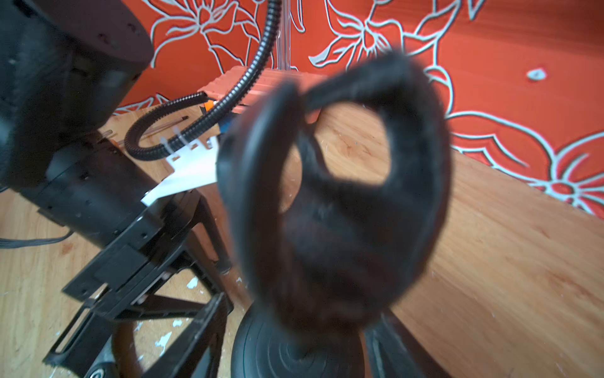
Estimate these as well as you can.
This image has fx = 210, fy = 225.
- From this vantage point, how far off is the spot at pixel (443, 340)?
- 20.0 cm.
- please estimate depth for the spot at pixel (386, 334)
- 7.1 cm.
- How far is the spot at pixel (472, 223) to the spot at pixel (363, 363)?
- 24.0 cm.
- Give the 3D distance separating the spot at pixel (159, 257) and the spot at pixel (77, 297).
- 4.5 cm.
- Check if the spot at pixel (159, 257) is closer to camera than the spot at pixel (107, 16). True or false?
- False.
- depth from camera for the spot at pixel (77, 297)
- 12.4 cm.
